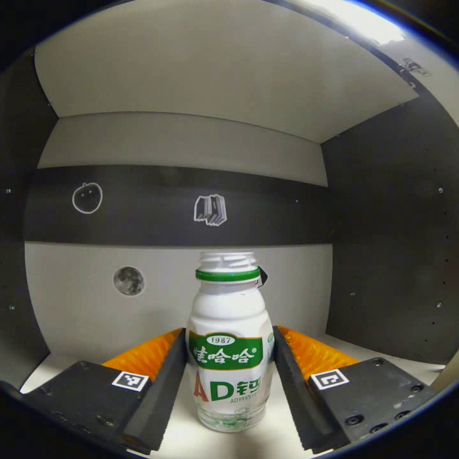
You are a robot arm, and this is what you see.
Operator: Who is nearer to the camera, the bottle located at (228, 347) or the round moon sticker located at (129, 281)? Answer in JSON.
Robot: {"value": "bottle"}
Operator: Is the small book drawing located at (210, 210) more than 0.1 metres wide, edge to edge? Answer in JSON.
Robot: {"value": false}
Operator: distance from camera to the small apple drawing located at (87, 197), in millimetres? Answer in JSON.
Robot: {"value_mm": 212}
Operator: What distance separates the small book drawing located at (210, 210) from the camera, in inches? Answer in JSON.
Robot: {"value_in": 10.4}
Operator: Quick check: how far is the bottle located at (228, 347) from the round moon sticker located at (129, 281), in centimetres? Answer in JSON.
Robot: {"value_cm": 17.8}
